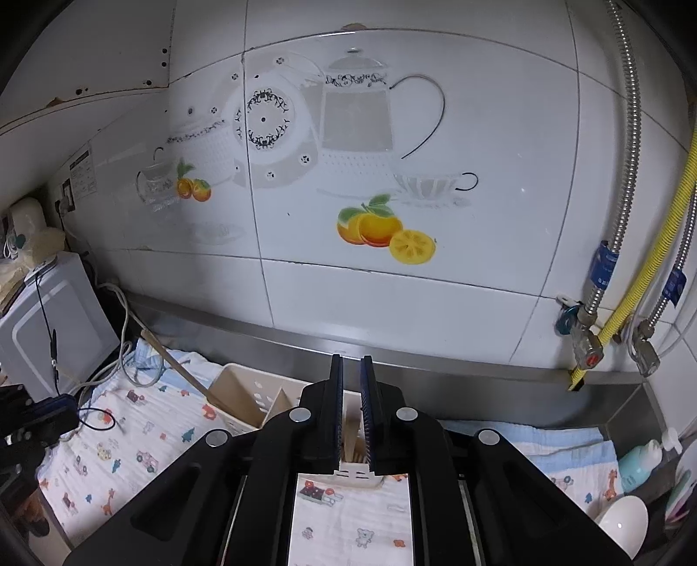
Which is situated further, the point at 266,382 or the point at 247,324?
the point at 247,324

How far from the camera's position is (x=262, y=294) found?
344 millimetres

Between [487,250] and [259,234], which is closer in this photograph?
[487,250]

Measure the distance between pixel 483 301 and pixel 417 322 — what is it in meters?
0.080

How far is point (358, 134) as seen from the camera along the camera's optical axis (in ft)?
0.683

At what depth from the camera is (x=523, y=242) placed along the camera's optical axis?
0.718 ft

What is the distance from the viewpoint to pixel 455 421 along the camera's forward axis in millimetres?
344

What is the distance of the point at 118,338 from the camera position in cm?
45.2

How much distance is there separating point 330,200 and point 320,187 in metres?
0.016

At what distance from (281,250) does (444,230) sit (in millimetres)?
178

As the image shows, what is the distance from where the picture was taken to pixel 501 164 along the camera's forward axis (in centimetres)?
18.8

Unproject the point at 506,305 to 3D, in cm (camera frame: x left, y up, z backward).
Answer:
(-17.6, -1.0, -26.0)

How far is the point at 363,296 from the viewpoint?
0.304 m

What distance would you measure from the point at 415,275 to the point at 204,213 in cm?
26.7

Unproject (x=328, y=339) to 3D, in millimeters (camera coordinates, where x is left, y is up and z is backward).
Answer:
(25, -58, -355)

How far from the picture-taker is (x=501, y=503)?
4.1 centimetres

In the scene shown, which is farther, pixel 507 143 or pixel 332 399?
pixel 507 143

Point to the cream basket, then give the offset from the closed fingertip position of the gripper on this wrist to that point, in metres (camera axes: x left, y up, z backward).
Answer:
(244, 392), offset (0.123, -0.077, -0.159)
